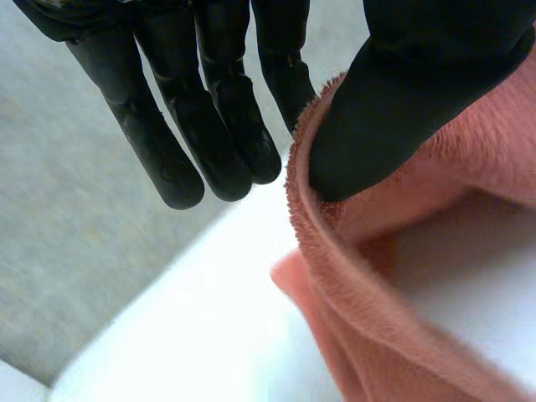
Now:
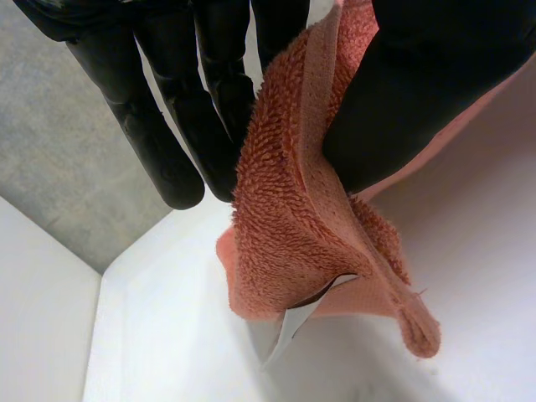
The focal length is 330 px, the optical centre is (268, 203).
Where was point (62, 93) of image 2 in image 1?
[11, 203]
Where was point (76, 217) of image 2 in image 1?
[25, 329]
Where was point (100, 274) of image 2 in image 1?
[52, 389]
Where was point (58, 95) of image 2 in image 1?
[6, 206]
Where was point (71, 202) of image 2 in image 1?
[19, 313]
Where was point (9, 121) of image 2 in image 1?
out of view
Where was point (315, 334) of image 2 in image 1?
out of view
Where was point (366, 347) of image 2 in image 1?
out of view
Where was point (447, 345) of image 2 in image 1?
out of view
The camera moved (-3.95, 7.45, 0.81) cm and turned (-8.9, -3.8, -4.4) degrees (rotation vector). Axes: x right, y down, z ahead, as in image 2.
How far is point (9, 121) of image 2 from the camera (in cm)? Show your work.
Match in image 1: out of view, so can't triangulate
Depth ≈ 56.4 cm
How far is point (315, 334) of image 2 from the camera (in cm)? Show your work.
Match in image 1: out of view, so can't triangulate
Depth ≈ 26.1 cm
